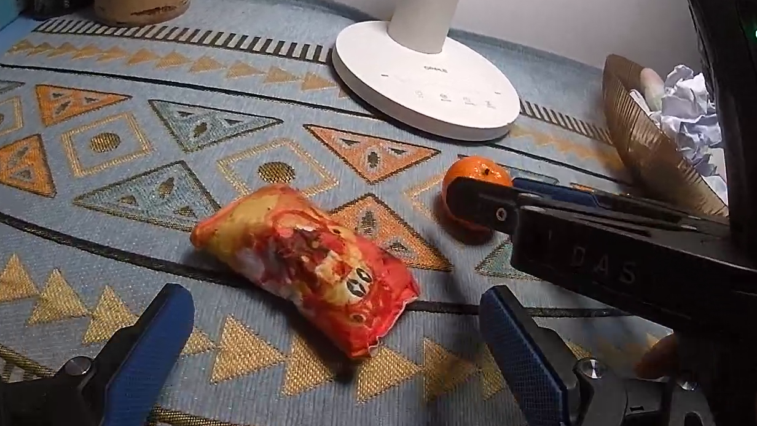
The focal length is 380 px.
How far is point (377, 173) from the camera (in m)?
0.209
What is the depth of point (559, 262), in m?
0.085
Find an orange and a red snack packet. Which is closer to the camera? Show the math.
Orange: pixel (478, 162), depth ≈ 18.0 cm
Red snack packet: pixel (273, 237), depth ≈ 13.6 cm
Depths: 13.6 < 18.0
Closer: red snack packet
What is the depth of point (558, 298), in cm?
17.1
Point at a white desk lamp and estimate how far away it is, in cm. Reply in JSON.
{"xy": [403, 65], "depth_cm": 27.3}
